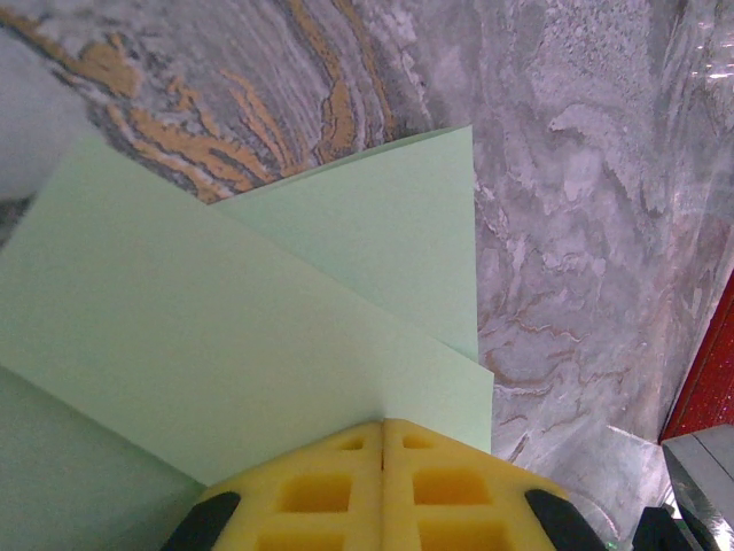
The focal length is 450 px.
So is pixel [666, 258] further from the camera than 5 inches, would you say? Yes.
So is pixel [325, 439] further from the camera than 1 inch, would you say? Yes.
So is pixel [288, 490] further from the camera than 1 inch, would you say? Yes.
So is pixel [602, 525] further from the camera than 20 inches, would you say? No.
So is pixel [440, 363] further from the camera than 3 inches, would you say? Yes.
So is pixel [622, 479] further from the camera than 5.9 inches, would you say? Yes.
